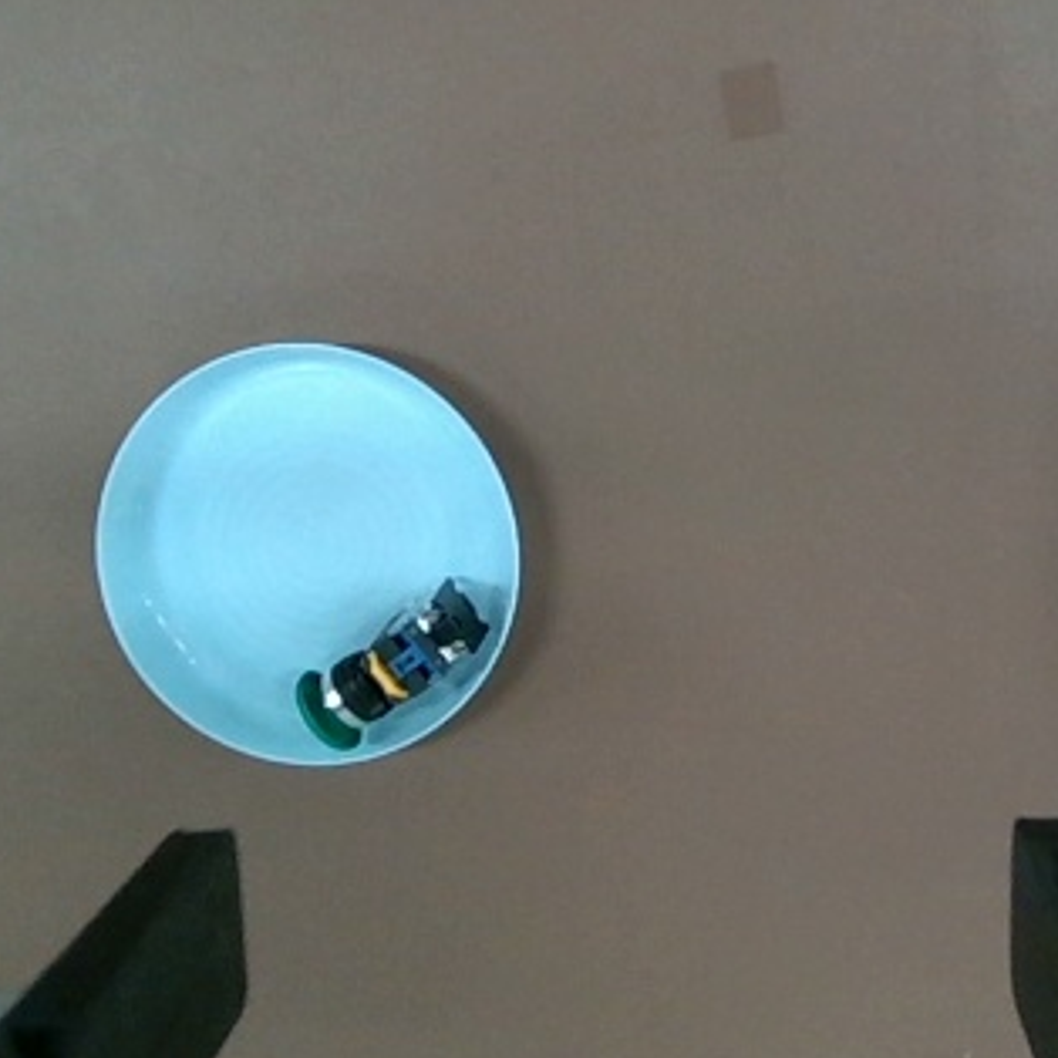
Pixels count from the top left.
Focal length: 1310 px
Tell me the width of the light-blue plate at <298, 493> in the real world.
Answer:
Approx. 18.6 centimeters.
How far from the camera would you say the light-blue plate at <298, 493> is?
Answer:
Approx. 57.3 centimeters.
